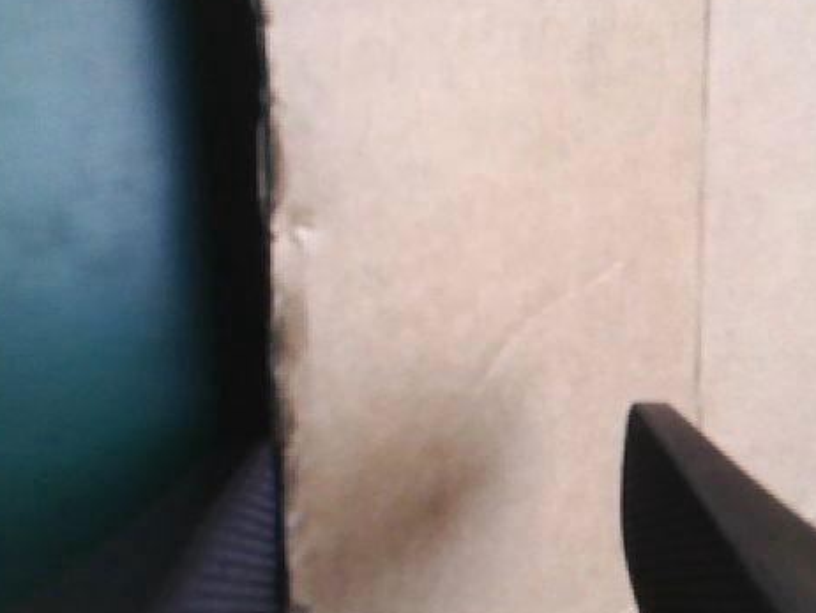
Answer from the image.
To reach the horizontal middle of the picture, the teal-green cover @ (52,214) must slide right.
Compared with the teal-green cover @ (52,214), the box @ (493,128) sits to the right in the photo.
